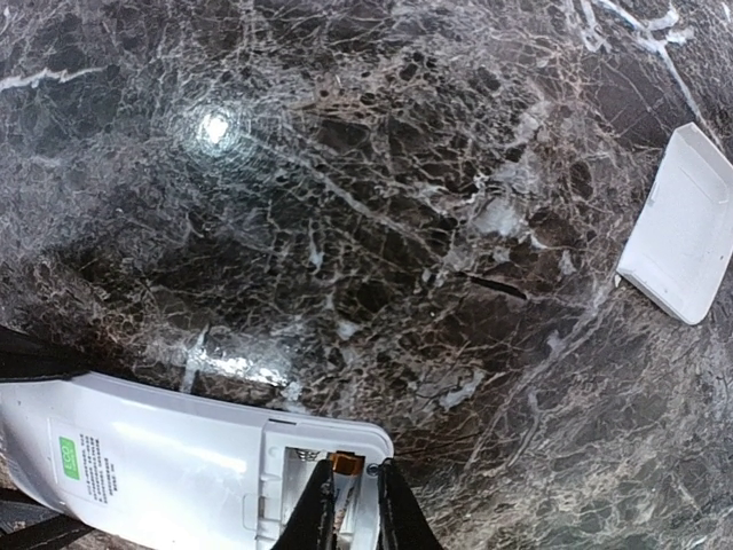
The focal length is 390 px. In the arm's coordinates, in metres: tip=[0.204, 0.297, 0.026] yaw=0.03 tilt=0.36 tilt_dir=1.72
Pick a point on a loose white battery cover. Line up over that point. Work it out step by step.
Loose white battery cover: at (682, 224)
Where the gripper would land: (360, 445)
Gap right in the image ≈ 0.100 m
Gap up in the image ≈ 0.067 m
Image right, in the arm's axes = (cos(yaw), sin(yaw)) = (cos(0.03), sin(0.03)) = (1.000, 0.030)
Image up, in the arm's axes = (-sin(yaw), cos(yaw)) = (-0.030, 1.000)
Move = gap right × image right + gap up × image up = 0.100 × (1.000, 0.030) + 0.067 × (-0.030, 1.000) = (0.098, 0.070) m
New position = tip + move = (0.204, 0.297) + (0.098, 0.070) = (0.302, 0.367) m
Distance to move = √(0.098² + 0.070²) = 0.120 m
Lined up before the move (within 0.02 m)? 0.120 ≥ 0.02, so no
